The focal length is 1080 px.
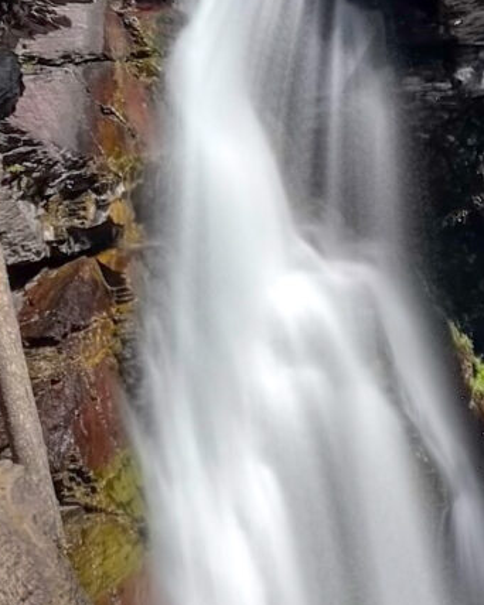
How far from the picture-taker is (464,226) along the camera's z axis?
15.5 meters

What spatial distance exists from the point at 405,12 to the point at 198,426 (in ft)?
22.5

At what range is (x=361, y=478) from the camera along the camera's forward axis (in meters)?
11.9

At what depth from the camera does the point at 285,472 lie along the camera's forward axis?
11.6 metres

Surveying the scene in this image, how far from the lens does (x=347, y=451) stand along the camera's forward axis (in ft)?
39.3

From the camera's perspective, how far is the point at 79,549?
9.98 m

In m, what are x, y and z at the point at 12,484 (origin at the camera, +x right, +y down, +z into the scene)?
(-1.87, 1.50, 8.98)

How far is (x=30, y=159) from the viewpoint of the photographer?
11.3 m

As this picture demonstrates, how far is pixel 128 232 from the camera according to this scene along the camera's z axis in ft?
39.7

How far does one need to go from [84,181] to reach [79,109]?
2.85 feet

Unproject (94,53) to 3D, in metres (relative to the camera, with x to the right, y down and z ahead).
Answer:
(-1.59, -2.71, 12.65)

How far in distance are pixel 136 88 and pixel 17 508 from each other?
20.0 ft

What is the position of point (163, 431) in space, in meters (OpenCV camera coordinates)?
(-0.81, 1.36, 11.34)

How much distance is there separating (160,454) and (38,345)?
163 centimetres

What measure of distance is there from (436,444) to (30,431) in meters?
5.36

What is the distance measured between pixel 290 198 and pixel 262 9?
2692 millimetres

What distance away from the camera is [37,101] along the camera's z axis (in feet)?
37.9

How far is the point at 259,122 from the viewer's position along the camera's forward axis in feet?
47.4
